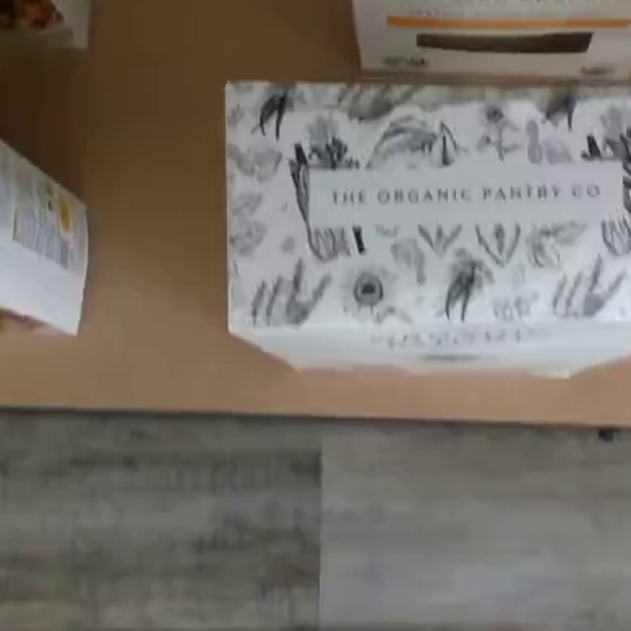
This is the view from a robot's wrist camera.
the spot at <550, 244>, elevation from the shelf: 7 in
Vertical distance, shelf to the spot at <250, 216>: 7 in
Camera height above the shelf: 17 in
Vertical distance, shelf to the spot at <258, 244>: 7 in
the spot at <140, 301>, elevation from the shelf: 0 in
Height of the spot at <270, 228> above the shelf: 7 in
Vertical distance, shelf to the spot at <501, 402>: 0 in
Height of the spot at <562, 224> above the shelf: 7 in
